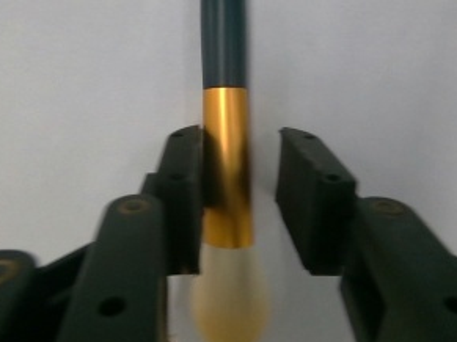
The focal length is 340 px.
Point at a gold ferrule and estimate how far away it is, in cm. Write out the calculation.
Pixel: (226, 218)
Endpoints: (228, 88), (228, 247)
Size in the image = 247 - 88 = 159 px
True size: about 4.2 cm
Depth = focal length * true size / size in the image = 340 * 4.2 / 159 = 9.0 cm
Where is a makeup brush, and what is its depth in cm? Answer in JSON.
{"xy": [230, 289], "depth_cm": 9.1}
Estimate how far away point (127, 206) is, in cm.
7.1
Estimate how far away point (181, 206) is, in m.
0.071
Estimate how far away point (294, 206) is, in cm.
8.7
